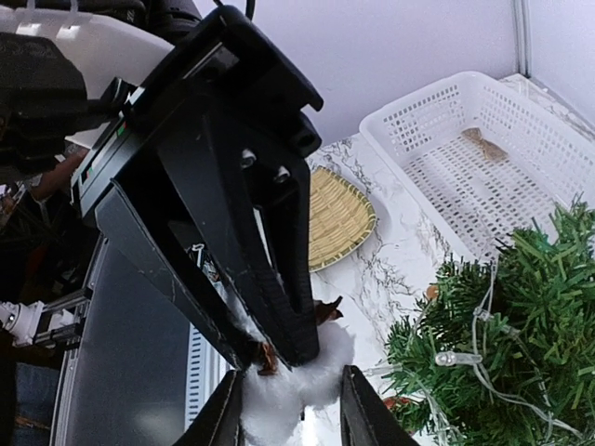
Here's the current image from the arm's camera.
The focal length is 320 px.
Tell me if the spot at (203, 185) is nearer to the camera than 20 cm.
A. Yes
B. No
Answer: A. Yes
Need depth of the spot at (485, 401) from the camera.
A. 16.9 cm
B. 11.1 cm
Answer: B. 11.1 cm
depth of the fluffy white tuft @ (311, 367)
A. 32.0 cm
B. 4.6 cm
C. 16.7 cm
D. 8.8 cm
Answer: D. 8.8 cm
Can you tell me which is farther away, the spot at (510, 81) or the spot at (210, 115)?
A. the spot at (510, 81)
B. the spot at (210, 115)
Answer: A. the spot at (510, 81)
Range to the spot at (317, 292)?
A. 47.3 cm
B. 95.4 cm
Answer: A. 47.3 cm
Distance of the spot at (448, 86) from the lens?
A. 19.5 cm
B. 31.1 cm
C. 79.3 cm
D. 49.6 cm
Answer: D. 49.6 cm
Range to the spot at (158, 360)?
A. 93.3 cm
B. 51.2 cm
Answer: B. 51.2 cm
